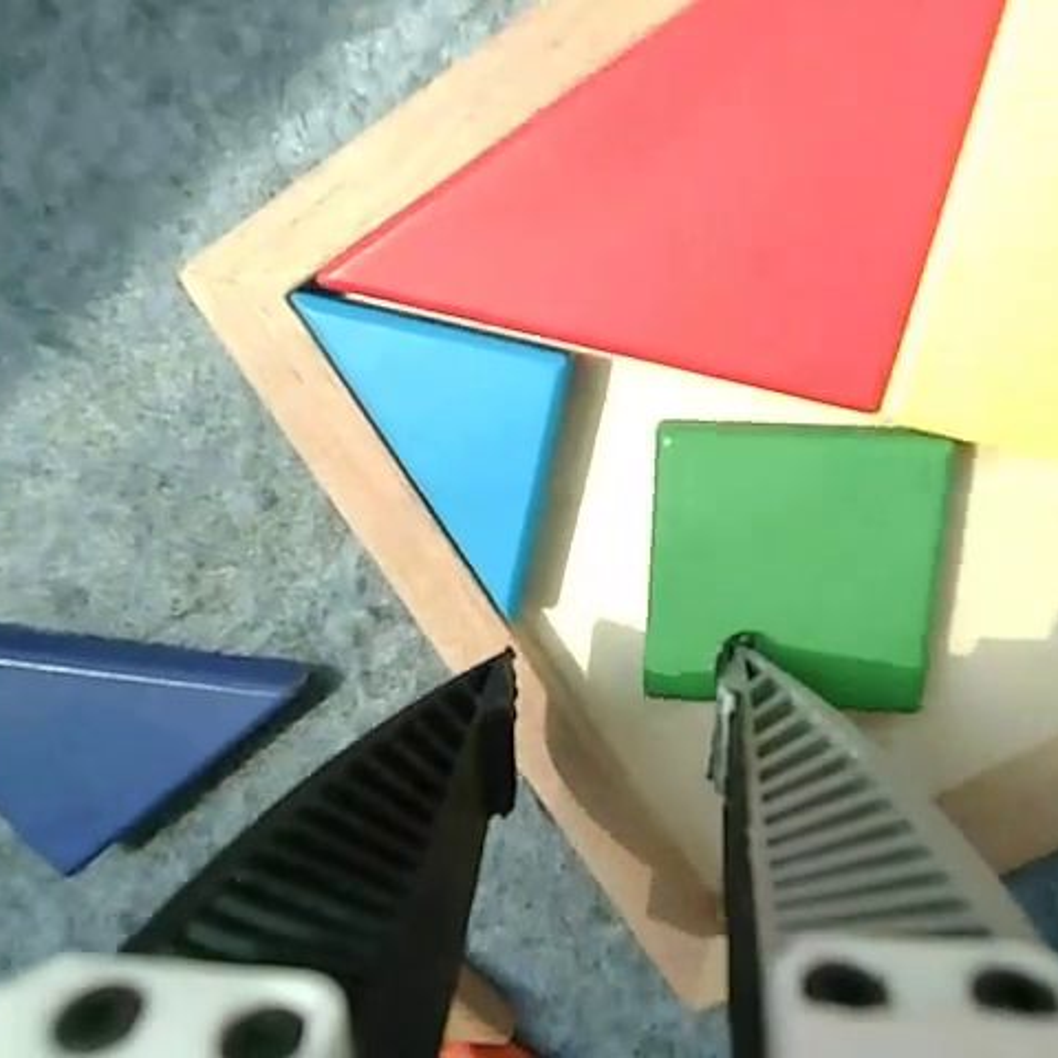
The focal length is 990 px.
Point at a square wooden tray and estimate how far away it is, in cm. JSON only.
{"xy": [322, 441], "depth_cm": 12.3}
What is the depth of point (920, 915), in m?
0.082
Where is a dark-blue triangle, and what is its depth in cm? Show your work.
Location: (71, 715)
Endpoints: (72, 874), (103, 638)
Span in pixels = √((103 − 72)² + (874 − 638)²) = 238 px
Physical span ≈ 3.4 cm
Distance = focal length × physical span / span in pixels = 990 × 3.4 / 238 = 14.1 cm
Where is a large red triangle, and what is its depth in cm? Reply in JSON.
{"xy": [752, 179], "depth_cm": 11.0}
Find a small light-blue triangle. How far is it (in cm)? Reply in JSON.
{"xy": [455, 430], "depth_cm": 12.1}
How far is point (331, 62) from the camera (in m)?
0.120
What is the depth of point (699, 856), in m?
0.139
